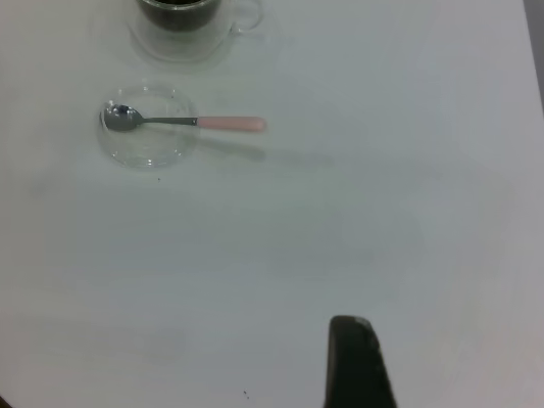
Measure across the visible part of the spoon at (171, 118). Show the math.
True span ≈ 13.6 cm
Endpoints: (104, 118), (260, 118)
Span in the image = 260 - 104 = 156 px
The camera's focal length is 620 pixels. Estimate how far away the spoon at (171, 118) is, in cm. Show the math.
Distance from the camera = focal length * true span / span in the image = 620 * 13.6 / 156 = 54.1 cm
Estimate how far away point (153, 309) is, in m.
0.468
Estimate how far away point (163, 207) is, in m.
0.508
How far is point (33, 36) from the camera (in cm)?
58.1
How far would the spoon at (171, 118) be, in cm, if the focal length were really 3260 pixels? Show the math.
Distance from the camera = focal length * true span / span in the image = 3260 * 13.6 / 156 = 284.2 cm
